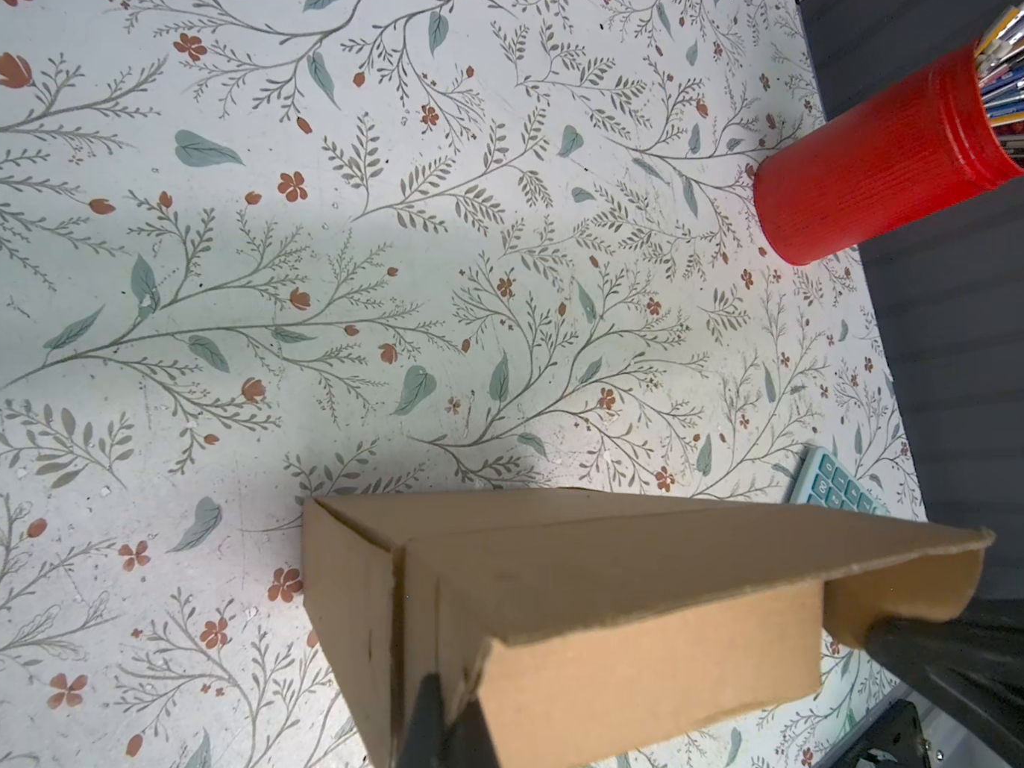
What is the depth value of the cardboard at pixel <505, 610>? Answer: approx. 7.9 centimeters
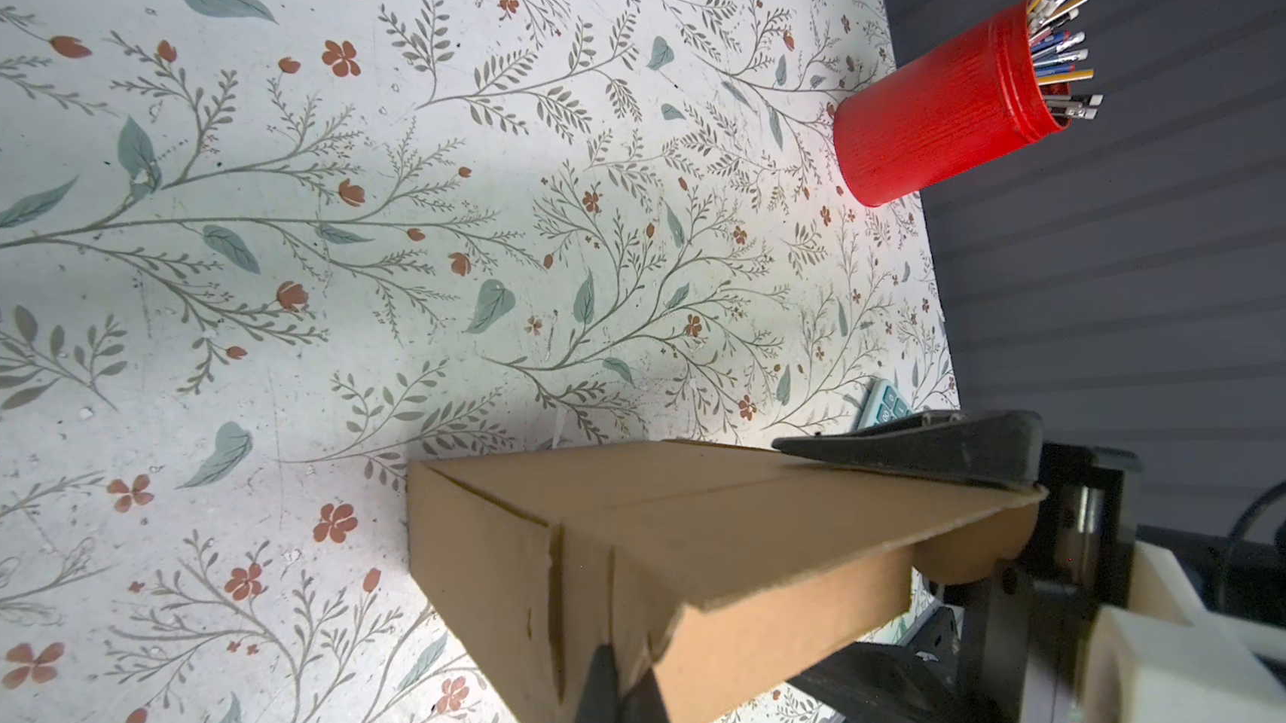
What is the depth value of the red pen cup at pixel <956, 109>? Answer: approx. 41.1 centimeters
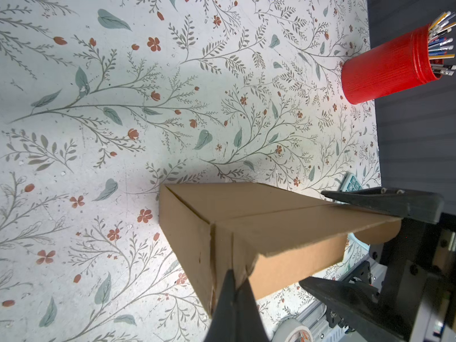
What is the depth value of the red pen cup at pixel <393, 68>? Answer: approx. 38.4 centimeters
